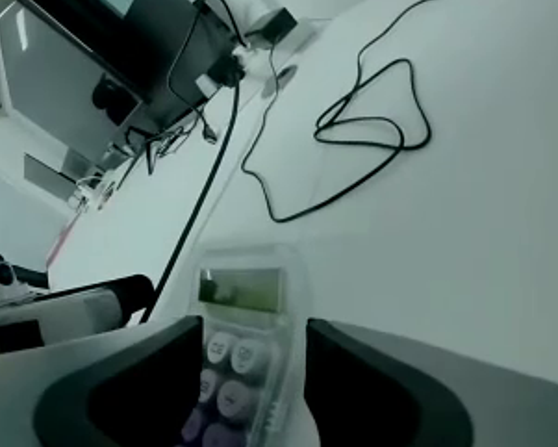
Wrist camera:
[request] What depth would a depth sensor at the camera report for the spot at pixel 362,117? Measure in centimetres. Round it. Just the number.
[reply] 20
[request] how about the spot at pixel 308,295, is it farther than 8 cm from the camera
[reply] yes
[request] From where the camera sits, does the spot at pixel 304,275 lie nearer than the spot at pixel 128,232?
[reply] yes
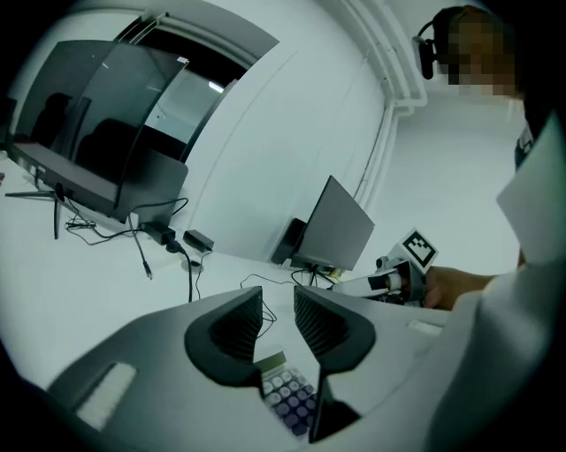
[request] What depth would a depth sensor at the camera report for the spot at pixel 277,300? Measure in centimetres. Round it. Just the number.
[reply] 38
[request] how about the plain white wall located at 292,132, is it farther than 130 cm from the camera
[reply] no
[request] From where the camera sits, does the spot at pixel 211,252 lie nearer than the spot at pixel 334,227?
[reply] yes
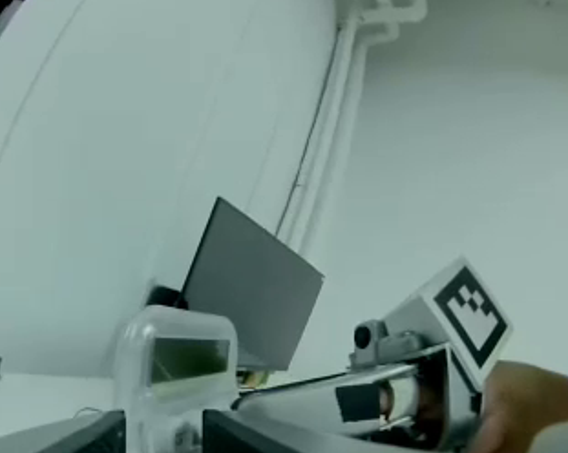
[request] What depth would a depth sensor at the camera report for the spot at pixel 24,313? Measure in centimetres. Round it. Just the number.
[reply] 36
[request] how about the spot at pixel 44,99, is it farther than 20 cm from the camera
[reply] yes
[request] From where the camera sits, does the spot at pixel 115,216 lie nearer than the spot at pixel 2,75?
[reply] no
